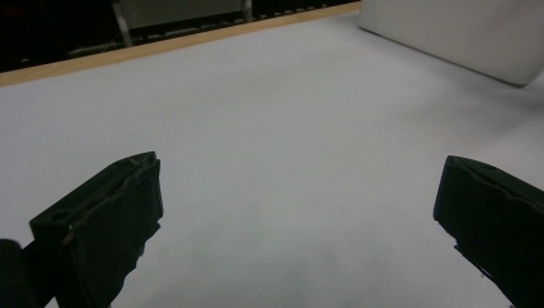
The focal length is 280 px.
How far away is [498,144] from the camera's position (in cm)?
26.1

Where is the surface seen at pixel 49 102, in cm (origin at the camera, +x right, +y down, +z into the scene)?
(-23.9, -5.6, 29.7)

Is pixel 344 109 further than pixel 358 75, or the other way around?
pixel 358 75

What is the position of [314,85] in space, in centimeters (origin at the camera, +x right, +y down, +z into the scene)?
(5.1, -8.2, 33.2)

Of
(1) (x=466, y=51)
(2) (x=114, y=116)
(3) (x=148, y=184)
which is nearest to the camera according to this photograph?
(3) (x=148, y=184)

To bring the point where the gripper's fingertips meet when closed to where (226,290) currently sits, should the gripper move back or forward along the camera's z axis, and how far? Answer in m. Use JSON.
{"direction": "forward", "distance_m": 0.046}

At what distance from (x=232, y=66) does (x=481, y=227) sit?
339 millimetres

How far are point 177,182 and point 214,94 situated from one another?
0.433ft

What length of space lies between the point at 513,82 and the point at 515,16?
77 millimetres

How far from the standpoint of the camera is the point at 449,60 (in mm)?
384

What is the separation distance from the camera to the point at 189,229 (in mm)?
188

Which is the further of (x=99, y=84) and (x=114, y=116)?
(x=99, y=84)

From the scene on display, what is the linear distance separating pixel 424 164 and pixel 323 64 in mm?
195

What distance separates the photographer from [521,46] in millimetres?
314

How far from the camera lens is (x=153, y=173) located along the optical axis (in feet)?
0.27

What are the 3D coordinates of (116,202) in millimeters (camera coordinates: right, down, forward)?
(-37, 11, 65)

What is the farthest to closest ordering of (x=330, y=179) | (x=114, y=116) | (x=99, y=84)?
(x=99, y=84) > (x=114, y=116) > (x=330, y=179)

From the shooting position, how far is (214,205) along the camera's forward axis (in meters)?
0.20

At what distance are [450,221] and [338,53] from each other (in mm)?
360

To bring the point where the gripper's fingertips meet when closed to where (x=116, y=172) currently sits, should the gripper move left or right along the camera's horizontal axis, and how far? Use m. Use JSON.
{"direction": "left", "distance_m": 0.051}

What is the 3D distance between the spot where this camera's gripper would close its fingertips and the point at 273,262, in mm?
84

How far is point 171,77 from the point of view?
1.114ft

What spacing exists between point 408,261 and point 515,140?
191 mm

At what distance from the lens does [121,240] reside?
6.8 cm

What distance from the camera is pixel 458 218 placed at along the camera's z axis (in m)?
0.08

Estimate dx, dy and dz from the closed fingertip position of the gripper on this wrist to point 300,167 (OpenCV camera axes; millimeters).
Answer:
(14, 3, 118)

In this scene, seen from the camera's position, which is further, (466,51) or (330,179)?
(466,51)
